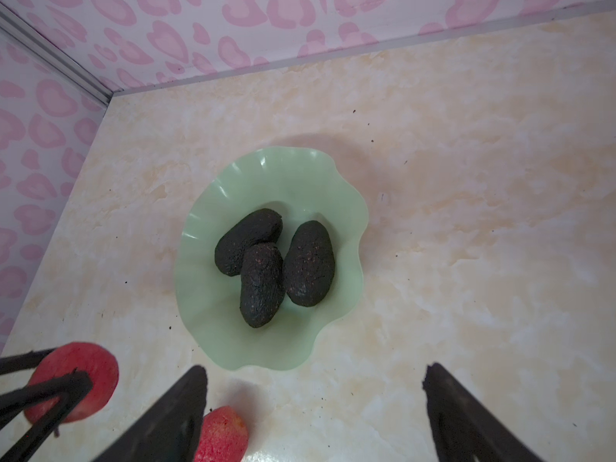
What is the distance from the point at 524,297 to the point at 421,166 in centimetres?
15.8

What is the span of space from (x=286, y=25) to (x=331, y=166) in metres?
0.28

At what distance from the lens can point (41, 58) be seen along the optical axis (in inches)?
21.77

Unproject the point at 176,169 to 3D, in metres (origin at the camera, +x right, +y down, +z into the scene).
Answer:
(-0.229, -0.100, 0.457)

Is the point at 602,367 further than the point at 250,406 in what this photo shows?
No

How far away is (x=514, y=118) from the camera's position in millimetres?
278

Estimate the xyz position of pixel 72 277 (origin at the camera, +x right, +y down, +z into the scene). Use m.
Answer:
(-0.422, 0.079, 0.473)

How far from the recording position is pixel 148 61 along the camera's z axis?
0.54 metres

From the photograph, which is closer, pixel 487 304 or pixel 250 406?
pixel 487 304

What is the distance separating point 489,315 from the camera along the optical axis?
235 millimetres

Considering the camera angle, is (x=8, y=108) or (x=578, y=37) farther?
(x=8, y=108)

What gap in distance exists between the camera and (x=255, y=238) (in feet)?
0.99

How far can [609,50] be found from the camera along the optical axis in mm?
263

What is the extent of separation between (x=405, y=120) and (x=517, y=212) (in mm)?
159

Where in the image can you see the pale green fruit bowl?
(278,176)

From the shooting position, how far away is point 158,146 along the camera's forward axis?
494 millimetres

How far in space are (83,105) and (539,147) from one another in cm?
89.0

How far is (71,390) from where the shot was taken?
0.580ft
